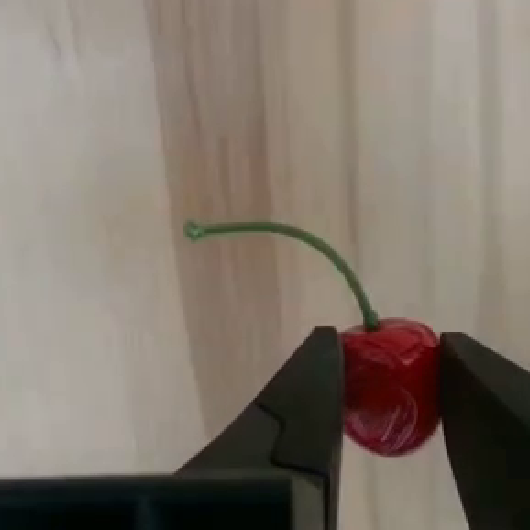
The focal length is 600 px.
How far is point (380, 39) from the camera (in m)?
0.164
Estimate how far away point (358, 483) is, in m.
0.192
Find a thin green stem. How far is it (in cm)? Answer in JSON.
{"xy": [197, 231], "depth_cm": 16.6}
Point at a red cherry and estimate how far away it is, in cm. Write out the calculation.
Pixel: (393, 354)
Edges: (389, 319), (392, 455)
Size in the image = √((392 − 389)² + (455 − 319)²) = 136 px
True size ≈ 2.3 cm
Distance = focal length × true size / size in the image = 600 × 2.3 / 136 = 10.1 cm
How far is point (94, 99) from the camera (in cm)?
15.6
